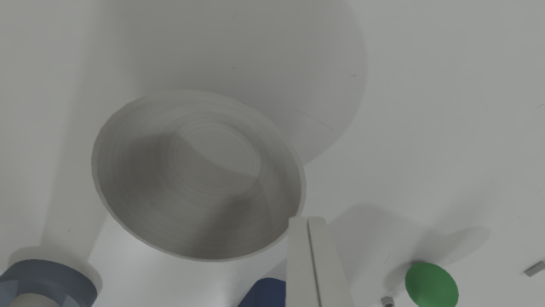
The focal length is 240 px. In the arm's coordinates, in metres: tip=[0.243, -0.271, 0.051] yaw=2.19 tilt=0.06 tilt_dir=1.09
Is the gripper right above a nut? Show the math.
Nut: at (387, 302)
Spot straight below the gripper: (297, 171)
Offset right in the image ≈ 0.107 m
Offset up in the image ≈ -0.201 m
Image right, in the arm's axes = (cos(yaw), sin(yaw)) = (cos(2.19), sin(2.19)) = (-0.580, 0.814)
Image up, in the arm's axes = (-sin(yaw), cos(yaw)) = (-0.814, -0.580)
Move = offset right × image right + offset up × image up = 0.107 × (-0.580, 0.814) + (-0.201) × (-0.814, -0.580) = (0.102, 0.204) m
Target = tip + move = (0.243, -0.271) + (0.102, 0.204) = (0.345, -0.067) m
Length of the move = √(0.102² + 0.204²) = 0.228 m
Lined up (within 0.02 m)? 0.228 ≥ 0.02, so no
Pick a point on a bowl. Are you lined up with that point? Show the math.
Bowl: at (198, 176)
Spot straight below the gripper: (297, 171)
Offset right in the image ≈ -0.073 m
Offset up in the image ≈ -0.025 m
Image right, in the arm's axes = (cos(yaw), sin(yaw)) = (cos(2.19), sin(2.19)) = (-0.580, 0.814)
Image up, in the arm's axes = (-sin(yaw), cos(yaw)) = (-0.814, -0.580)
Move = offset right × image right + offset up × image up = -0.073 × (-0.580, 0.814) + (-0.025) × (-0.814, -0.580) = (0.063, -0.045) m
Target = tip + move = (0.243, -0.271) + (0.063, -0.045) = (0.306, -0.316) m
Length of the move = √(0.063² + (-0.045)²) = 0.077 m
Lined up (within 0.02 m)? 0.077 ≥ 0.02, so no
